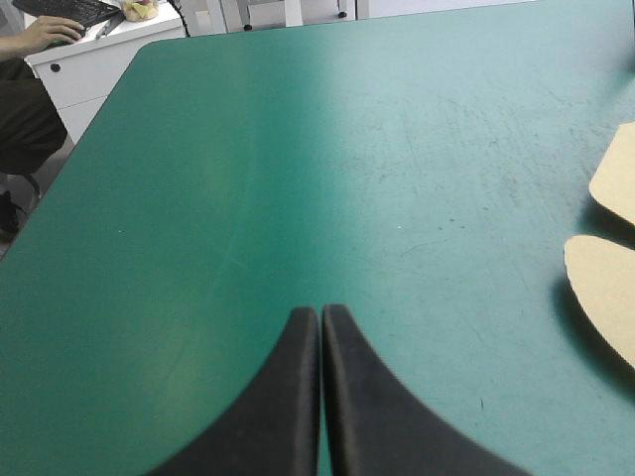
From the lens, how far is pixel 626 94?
18.68 inches

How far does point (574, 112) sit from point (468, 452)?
475 mm

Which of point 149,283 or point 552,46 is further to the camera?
point 552,46

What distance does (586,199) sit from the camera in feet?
1.233

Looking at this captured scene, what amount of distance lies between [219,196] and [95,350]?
15.7 cm

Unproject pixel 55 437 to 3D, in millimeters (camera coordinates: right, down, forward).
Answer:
(-145, 126, 279)

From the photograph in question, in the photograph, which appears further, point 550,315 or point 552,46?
point 552,46

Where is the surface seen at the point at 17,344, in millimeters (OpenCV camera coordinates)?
(-197, 87, 329)

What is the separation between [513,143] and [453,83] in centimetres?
11.8

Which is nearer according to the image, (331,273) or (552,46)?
(331,273)

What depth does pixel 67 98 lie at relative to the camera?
50.57 inches

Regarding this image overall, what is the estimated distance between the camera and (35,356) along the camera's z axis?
321 mm

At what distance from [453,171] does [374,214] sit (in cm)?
8.5

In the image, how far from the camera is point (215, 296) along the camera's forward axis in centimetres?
34.2

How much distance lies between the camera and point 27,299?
1.174ft

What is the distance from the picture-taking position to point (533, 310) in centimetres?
30.8

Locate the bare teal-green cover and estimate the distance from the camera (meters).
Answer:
(327, 169), 0.436 meters

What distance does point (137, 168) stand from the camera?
0.467m
